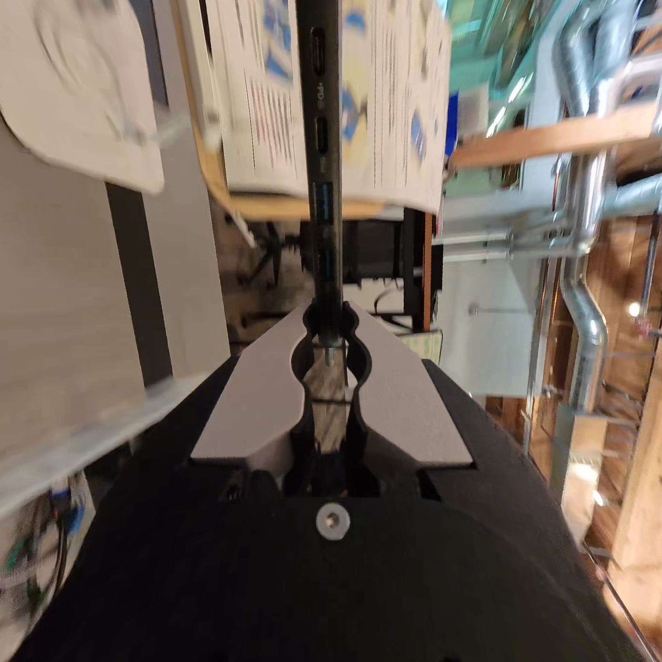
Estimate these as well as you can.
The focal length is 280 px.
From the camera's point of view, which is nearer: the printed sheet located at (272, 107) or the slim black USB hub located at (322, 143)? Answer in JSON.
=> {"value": "slim black USB hub"}
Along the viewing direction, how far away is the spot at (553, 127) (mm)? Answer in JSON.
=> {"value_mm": 2011}
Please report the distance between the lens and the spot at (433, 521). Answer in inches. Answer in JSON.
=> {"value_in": 2.0}
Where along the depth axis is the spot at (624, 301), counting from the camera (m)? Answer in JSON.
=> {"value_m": 3.127}
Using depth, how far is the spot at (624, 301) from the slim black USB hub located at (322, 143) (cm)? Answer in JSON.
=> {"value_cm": 450.3}
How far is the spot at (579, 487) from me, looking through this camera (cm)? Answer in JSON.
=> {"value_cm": 278.5}
